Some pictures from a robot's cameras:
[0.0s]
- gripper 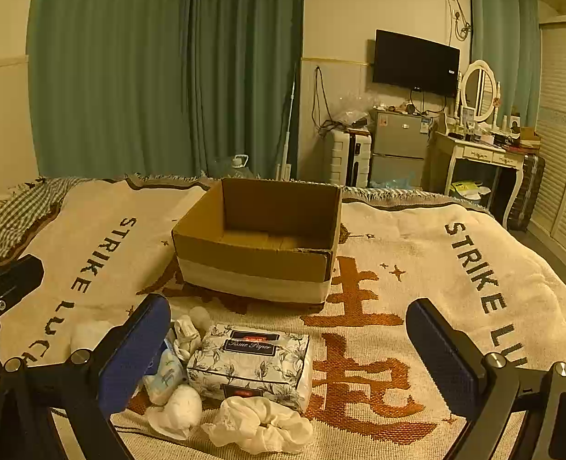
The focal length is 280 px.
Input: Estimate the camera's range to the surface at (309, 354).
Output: About 10.6 inches.
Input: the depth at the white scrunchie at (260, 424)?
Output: It's 8.3 inches away.
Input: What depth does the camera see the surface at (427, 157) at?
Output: Looks like 73.9 inches.
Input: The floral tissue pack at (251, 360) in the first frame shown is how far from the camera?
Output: Roughly 9.8 inches.
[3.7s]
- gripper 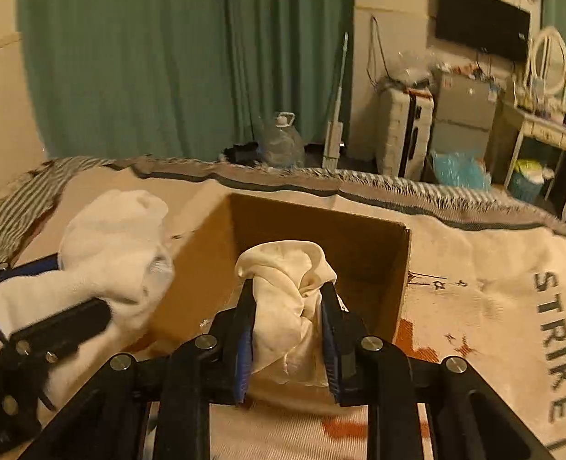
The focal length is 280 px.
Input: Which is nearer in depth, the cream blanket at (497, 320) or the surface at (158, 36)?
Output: It looks like the cream blanket at (497, 320) is nearer.
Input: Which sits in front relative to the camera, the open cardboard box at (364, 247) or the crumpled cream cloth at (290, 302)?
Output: I'd say the crumpled cream cloth.
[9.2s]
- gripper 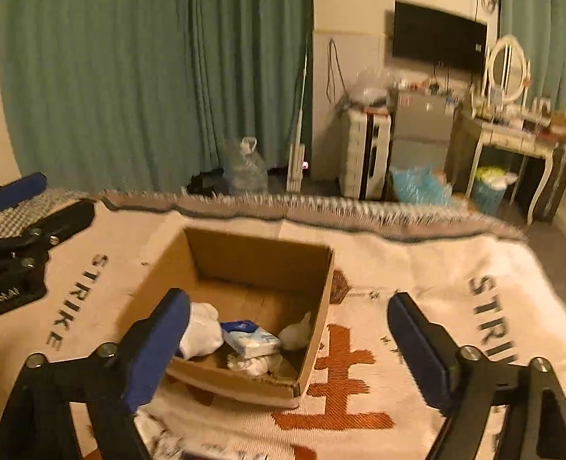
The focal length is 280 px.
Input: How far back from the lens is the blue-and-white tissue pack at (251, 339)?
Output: That's 12.4 inches.
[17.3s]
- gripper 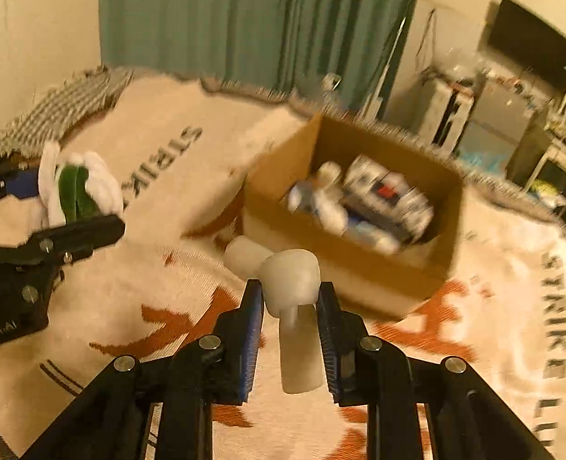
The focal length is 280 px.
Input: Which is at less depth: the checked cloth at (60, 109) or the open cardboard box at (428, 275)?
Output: The nearer one is the open cardboard box.
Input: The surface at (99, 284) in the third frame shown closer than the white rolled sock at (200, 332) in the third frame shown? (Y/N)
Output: N.
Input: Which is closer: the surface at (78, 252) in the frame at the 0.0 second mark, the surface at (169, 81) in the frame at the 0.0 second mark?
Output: The surface at (78, 252) in the frame at the 0.0 second mark.
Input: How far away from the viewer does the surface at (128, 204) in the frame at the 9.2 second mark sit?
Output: Its depth is about 24.5 inches.
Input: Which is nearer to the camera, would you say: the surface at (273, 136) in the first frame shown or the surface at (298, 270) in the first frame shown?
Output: The surface at (298, 270) in the first frame shown is closer to the camera.
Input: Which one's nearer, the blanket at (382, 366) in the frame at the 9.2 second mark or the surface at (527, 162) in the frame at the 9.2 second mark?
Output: I'd say the blanket at (382, 366) in the frame at the 9.2 second mark.
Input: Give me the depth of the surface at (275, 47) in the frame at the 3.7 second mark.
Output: The camera is 67.9 inches from the surface at (275, 47) in the frame at the 3.7 second mark.
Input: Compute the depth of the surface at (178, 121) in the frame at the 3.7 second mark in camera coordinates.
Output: Looks like 56.8 inches.
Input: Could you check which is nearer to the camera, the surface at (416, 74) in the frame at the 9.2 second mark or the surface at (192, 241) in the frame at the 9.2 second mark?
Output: The surface at (192, 241) in the frame at the 9.2 second mark, it seems.
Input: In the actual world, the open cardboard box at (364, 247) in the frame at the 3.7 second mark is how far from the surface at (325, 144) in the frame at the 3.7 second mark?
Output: Estimated: 69.3 inches.
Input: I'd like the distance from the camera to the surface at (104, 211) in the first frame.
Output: Maybe 22.9 inches.
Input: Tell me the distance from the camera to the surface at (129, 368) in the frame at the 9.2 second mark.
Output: Its depth is about 2.9 inches.
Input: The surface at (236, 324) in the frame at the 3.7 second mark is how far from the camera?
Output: 3.6 inches from the camera.
